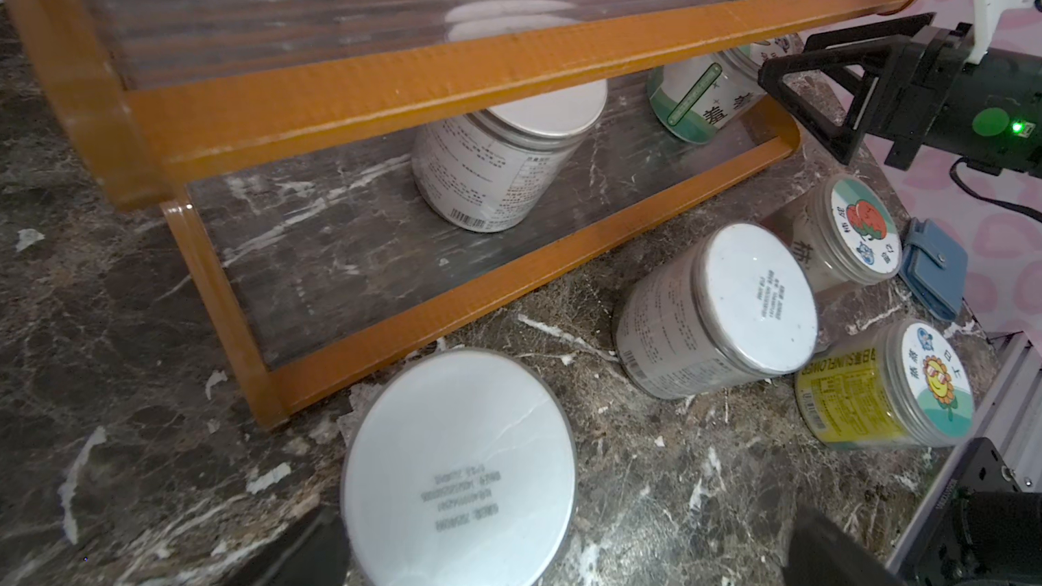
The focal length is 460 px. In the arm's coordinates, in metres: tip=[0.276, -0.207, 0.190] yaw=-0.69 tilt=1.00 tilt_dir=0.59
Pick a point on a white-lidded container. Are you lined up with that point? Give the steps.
White-lidded container: at (456, 481)
Spot straight below the gripper: (471, 525)
Gap right in the image: about -0.007 m
Gap up in the image: about 0.013 m
Image right, in the arm's axes = (cos(yaw), sin(yaw)) = (cos(-0.69), sin(-0.69)) = (0.771, -0.637)
Image up, in the arm's axes = (-sin(yaw), cos(yaw)) = (0.637, 0.771)
Move = gap right * image right + gap up * image up = -0.007 * (0.771, -0.637) + 0.013 * (0.637, 0.771) = (0.003, 0.014) m
New position = tip + move = (0.276, -0.207) + (0.003, 0.014) = (0.279, -0.193) m
Length of the move = sqrt(0.003^2 + 0.014^2) = 0.014 m
Lined up (within 0.02 m)? 0.014 < 0.02, so yes
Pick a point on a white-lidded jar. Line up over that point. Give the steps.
White-lidded jar: at (717, 321)
Spot straight below the gripper: (471, 525)
Gap right in the image: about 0.123 m
Gap up in the image: about 0.088 m
Image right, in the arm's axes = (cos(yaw), sin(yaw)) = (cos(-0.69), sin(-0.69)) = (0.771, -0.637)
Image up, in the arm's axes = (-sin(yaw), cos(yaw)) = (0.637, 0.771)
Move = gap right * image right + gap up * image up = 0.123 * (0.771, -0.637) + 0.088 * (0.637, 0.771) = (0.151, -0.011) m
New position = tip + move = (0.276, -0.207) + (0.151, -0.011) = (0.427, -0.218) m
Length of the move = sqrt(0.151^2 + (-0.011)^2) = 0.151 m
Lined up before the move (within 0.02 m)? 0.151 >= 0.02, so no
